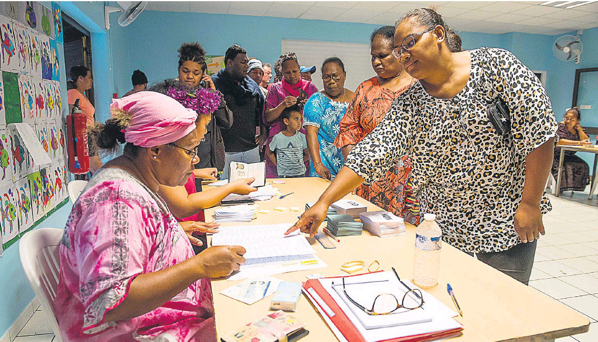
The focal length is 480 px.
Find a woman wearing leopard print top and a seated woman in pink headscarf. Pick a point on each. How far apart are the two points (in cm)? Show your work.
Woman wearing leopard print top: pixel (461, 147), depth ≈ 166.6 cm
Seated woman in pink headscarf: pixel (138, 236), depth ≈ 124.4 cm
Gap in the image plane ≈ 102.1 cm
Depth gap = 166.6 - 124.4 = 42.2 cm
Total distance = sqrt(gap in the image plane^2 + depth gap^2) = sqrt(102.1^2 + 42.2^2) = 110.5 cm
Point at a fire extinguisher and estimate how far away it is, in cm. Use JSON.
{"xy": [78, 141], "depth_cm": 337.3}
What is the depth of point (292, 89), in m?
4.144
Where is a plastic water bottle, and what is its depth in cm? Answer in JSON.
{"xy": [427, 252], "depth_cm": 143.0}
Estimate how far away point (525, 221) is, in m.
1.626
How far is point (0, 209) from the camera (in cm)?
219.6
